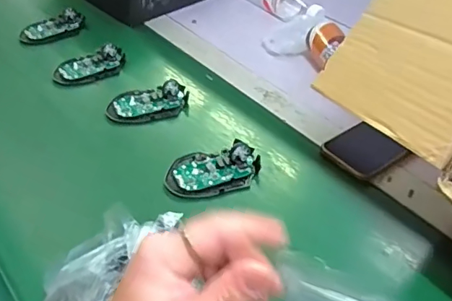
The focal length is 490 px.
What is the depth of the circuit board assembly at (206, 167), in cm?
58.6
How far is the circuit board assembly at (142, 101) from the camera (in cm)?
68.6
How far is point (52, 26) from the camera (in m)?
0.84
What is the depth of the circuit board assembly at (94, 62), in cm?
75.7
